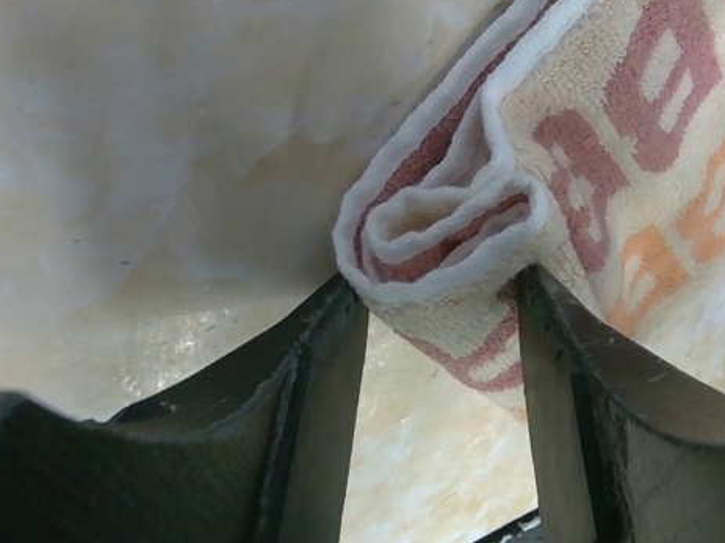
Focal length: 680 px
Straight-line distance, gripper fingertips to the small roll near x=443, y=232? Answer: 2.1 cm.
